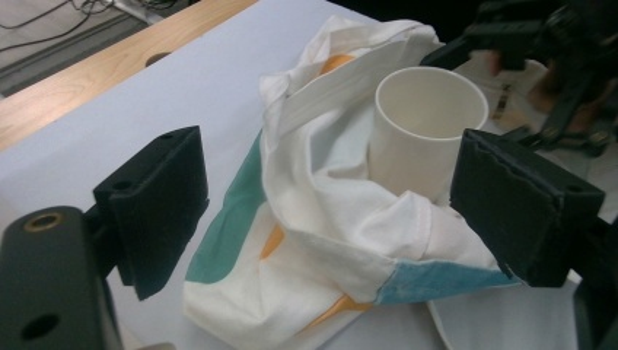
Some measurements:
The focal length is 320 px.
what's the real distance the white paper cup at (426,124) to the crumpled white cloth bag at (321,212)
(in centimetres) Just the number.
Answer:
12.5
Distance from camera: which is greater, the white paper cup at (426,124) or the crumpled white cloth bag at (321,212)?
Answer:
white paper cup
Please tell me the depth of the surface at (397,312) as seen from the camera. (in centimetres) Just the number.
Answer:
22.9
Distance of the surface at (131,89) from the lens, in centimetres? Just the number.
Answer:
34.8
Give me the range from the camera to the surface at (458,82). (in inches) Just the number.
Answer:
8.7
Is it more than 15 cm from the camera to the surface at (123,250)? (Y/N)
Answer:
N
